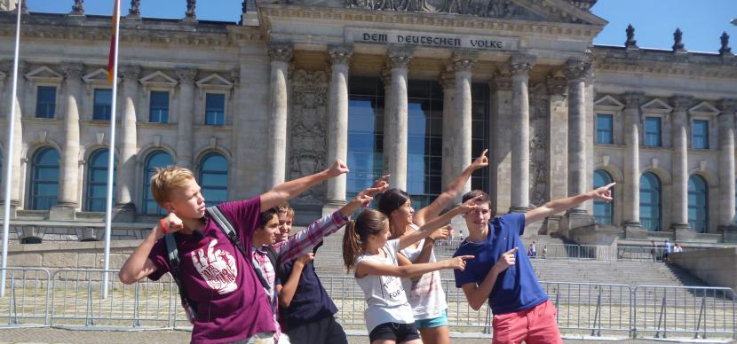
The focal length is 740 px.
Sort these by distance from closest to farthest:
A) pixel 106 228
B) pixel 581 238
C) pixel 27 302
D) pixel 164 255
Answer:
pixel 164 255, pixel 27 302, pixel 106 228, pixel 581 238

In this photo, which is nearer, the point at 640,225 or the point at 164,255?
the point at 164,255

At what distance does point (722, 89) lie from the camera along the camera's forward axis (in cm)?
4803

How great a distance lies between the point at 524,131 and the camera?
3966cm

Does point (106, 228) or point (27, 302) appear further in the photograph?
point (106, 228)

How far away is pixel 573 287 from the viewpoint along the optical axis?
19.9 m

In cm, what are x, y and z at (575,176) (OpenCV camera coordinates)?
(1122, 26, 4012)

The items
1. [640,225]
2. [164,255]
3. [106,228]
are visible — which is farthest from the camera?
[640,225]

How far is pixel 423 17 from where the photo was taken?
39438mm

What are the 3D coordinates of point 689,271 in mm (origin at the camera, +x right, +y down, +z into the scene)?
(13769, 4285, 31797)

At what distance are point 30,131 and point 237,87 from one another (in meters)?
12.2

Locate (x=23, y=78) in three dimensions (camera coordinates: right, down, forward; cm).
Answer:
(-1995, -542, 4288)

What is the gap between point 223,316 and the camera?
16.2 feet

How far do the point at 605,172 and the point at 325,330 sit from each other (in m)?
43.4

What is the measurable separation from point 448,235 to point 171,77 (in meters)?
38.7

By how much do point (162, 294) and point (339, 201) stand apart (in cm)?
1800

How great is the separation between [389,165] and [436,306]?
105 ft

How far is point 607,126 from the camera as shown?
47.1m

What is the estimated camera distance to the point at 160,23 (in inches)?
1721

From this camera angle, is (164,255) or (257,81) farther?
(257,81)

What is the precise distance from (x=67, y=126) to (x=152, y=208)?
6.70m

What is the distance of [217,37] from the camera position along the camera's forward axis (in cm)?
4312

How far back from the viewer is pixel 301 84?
139ft
